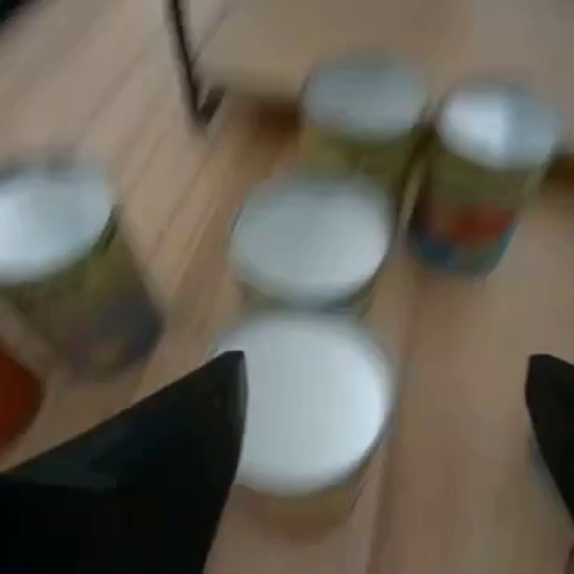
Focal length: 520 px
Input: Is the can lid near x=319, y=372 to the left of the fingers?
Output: yes
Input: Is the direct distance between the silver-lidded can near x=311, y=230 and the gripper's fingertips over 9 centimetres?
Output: yes
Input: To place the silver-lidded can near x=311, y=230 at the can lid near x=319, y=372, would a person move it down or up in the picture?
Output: down
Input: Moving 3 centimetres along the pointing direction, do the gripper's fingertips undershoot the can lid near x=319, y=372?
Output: yes
